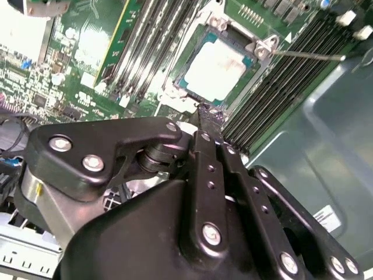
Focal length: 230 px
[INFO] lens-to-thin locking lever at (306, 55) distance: 18.7 centimetres
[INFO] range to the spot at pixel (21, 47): 19.2 centimetres
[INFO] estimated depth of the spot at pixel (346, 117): 17.7 centimetres
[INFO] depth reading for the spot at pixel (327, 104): 20.0 centimetres
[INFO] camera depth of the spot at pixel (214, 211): 7.1 centimetres
